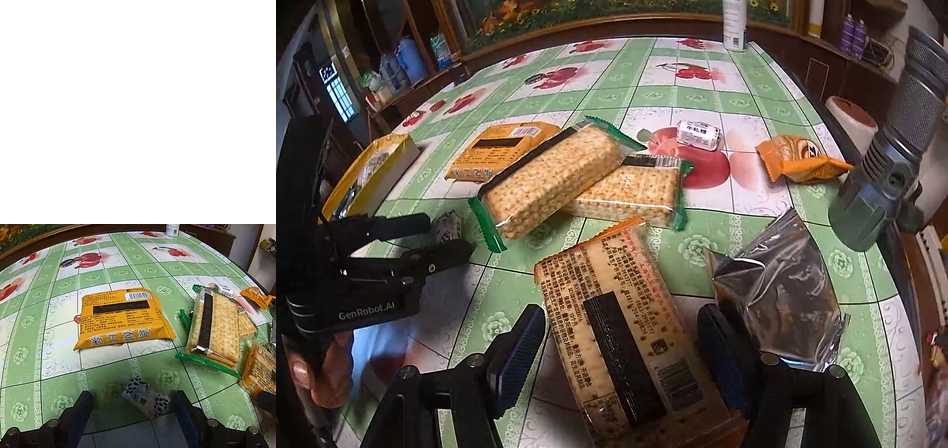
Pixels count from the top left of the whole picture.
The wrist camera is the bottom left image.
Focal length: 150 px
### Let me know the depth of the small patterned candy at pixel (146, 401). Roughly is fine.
Estimated at 10 cm.

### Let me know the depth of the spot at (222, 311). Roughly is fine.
Estimated at 14 cm.

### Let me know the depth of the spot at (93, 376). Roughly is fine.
Estimated at 13 cm.

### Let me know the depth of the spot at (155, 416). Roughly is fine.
Estimated at 11 cm.

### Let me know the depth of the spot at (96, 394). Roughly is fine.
Estimated at 12 cm.

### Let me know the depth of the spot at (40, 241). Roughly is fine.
Estimated at 77 cm.

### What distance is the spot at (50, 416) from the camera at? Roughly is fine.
It's roughly 10 cm from the lens.

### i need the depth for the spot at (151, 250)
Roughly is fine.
Approximately 32 cm.

